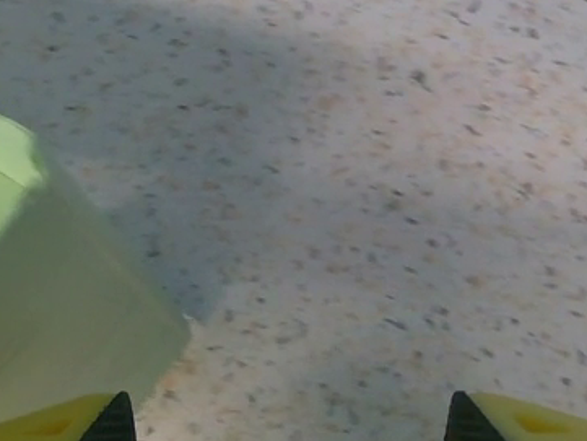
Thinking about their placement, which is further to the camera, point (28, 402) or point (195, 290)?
point (195, 290)

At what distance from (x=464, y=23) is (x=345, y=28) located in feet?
0.111

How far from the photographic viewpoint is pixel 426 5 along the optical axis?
0.601 feet

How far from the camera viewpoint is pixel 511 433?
7.6 centimetres

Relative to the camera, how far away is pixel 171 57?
18.4 centimetres

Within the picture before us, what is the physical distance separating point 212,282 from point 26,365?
0.076 meters

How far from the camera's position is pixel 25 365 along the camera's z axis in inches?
3.60

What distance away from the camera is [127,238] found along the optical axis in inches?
6.71

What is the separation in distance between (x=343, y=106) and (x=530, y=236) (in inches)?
2.36

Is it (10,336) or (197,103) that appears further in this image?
(197,103)

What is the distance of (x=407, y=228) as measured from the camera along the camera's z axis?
0.545 ft

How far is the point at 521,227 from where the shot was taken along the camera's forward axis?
6.47 inches

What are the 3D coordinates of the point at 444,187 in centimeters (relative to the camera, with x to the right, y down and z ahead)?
(4.0, -0.9, 16.8)

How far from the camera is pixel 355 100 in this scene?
0.579ft

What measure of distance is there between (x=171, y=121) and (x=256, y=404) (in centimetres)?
8.0

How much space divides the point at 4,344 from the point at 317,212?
9.8 cm

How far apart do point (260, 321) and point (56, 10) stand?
4.51 inches

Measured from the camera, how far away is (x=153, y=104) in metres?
0.180

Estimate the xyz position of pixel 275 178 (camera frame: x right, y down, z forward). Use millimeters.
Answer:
(-5, -12, 172)

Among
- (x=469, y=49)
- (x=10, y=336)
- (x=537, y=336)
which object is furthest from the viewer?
(x=469, y=49)

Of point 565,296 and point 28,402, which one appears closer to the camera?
point 28,402

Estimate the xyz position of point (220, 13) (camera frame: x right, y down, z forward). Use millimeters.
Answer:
(-22, -62, 187)

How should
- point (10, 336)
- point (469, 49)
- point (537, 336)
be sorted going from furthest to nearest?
point (469, 49)
point (537, 336)
point (10, 336)
